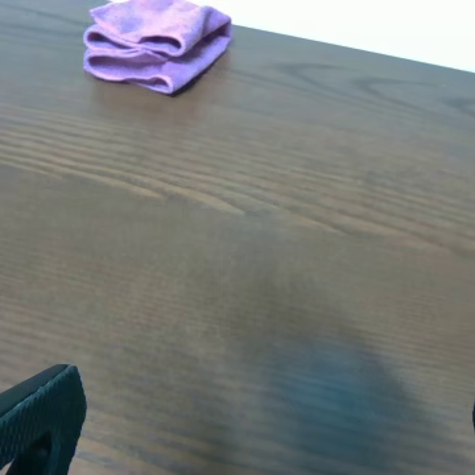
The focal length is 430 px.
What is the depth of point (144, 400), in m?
0.22
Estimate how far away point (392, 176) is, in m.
0.38
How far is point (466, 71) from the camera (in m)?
0.57
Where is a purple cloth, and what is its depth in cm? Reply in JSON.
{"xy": [155, 40], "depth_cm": 40.4}
